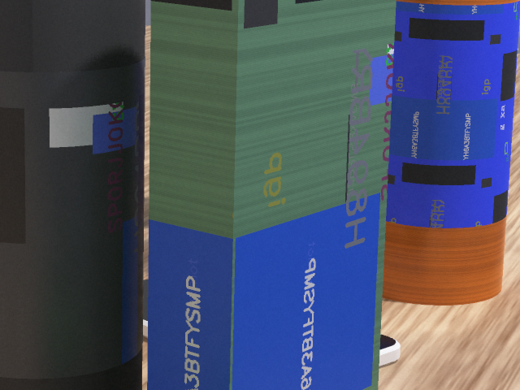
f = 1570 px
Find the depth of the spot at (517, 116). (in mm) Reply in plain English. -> Looks like 1283 millimetres.
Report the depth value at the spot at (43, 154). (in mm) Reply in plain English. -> The camera is 540 millimetres from the spot at (43, 154).
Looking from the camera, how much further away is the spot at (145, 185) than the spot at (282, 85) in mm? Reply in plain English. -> 486 millimetres, approximately.
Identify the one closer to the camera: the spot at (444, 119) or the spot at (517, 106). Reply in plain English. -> The closer one is the spot at (444, 119).
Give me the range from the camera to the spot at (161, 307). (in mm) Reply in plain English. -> 549 millimetres or so.
